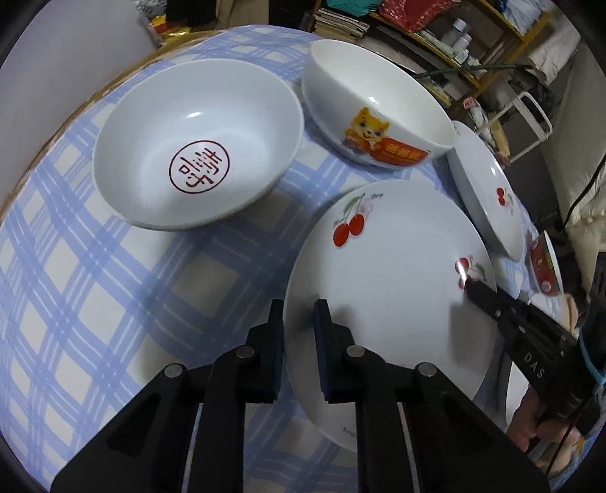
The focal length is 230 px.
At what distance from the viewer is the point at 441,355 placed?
0.142m

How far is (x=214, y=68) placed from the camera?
10.6cm

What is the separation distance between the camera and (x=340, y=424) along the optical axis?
0.098m

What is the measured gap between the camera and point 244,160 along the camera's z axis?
139 mm

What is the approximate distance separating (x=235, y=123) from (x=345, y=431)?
7.79 inches

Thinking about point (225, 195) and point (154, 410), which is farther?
point (225, 195)

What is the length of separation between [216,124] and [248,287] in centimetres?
10.8

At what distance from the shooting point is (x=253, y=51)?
0.200 meters

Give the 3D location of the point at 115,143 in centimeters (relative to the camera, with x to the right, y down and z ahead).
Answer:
(-10.3, -5.8, 9.1)

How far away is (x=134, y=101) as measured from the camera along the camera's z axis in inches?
3.60

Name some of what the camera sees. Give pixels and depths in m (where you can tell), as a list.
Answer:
- checked tabletop (95,303)
- cherry plate (390,303): 0.147 m

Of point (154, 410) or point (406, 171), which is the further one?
point (406, 171)

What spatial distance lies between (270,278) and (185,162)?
9.2 centimetres

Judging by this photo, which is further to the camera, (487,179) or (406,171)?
(487,179)

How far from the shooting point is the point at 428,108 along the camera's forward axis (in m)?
0.167

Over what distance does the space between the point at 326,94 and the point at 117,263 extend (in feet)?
0.531

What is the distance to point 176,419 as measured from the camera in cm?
4.8

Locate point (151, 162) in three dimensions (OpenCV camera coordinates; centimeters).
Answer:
(-9.5, -5.4, 12.1)
